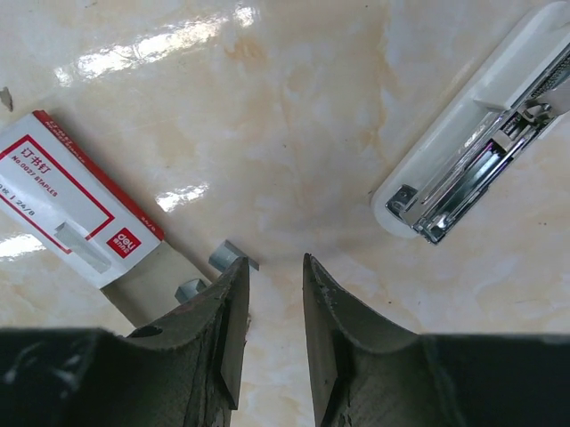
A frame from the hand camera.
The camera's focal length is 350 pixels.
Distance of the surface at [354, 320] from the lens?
approx. 82 mm
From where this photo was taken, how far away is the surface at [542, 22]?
approx. 127 mm
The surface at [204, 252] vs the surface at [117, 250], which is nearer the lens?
the surface at [117, 250]
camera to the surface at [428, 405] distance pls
approx. 34 mm
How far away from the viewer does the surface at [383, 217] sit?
approx. 156 mm
